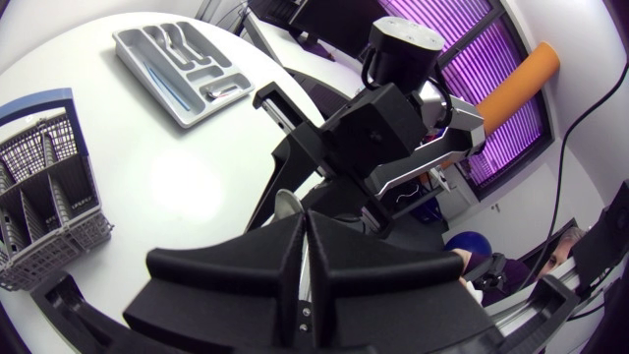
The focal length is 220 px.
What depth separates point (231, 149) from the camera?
0.464 metres

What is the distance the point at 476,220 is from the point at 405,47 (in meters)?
3.620

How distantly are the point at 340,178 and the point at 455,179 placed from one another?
329.4cm

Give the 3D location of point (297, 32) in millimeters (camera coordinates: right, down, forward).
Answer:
(-53, -842, 1302)

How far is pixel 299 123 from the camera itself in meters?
0.169

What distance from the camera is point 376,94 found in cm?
12.6

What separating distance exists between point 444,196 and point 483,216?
0.739 m

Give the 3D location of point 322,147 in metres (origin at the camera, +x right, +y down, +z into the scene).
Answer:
(0.013, -0.010, 0.160)

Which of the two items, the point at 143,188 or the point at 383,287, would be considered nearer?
the point at 383,287

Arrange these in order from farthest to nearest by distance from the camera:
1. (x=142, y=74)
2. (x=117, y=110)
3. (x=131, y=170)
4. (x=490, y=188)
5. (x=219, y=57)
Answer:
(x=490, y=188) → (x=219, y=57) → (x=142, y=74) → (x=117, y=110) → (x=131, y=170)

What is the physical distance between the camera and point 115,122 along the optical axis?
0.305m

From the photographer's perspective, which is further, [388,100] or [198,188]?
[198,188]

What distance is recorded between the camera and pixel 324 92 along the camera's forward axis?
1.471 meters

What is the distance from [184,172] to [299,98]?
53.6 centimetres

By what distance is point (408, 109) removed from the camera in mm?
126

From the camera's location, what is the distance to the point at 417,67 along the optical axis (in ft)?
0.479

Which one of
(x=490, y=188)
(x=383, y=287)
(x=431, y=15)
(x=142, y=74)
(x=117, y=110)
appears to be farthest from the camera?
(x=490, y=188)

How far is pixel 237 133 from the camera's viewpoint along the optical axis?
501 millimetres

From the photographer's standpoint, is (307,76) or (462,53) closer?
(307,76)

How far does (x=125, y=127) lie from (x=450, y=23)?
2691 mm

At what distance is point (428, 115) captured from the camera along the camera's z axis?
0.667 ft

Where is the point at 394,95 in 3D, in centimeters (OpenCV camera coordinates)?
(5.5, -4.0, 12.5)

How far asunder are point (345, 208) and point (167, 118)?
412mm
